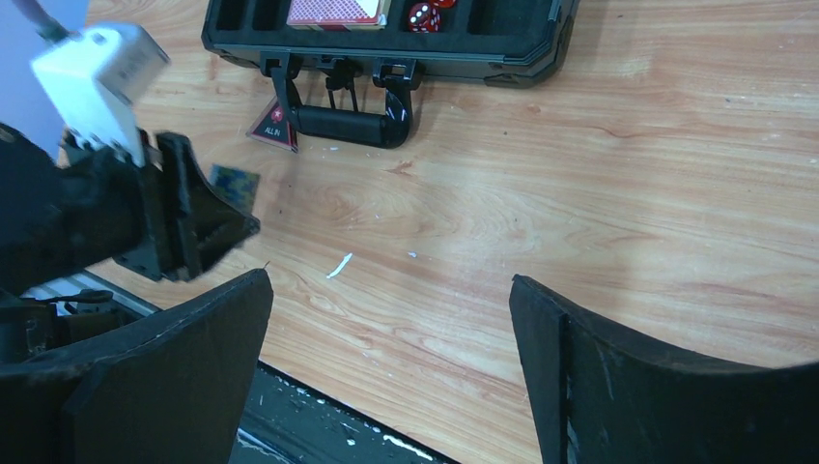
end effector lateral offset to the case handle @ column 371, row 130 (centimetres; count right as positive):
-2.2
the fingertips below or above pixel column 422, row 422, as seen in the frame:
above
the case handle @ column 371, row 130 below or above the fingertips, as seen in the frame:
above
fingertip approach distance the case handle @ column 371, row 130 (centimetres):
19.1
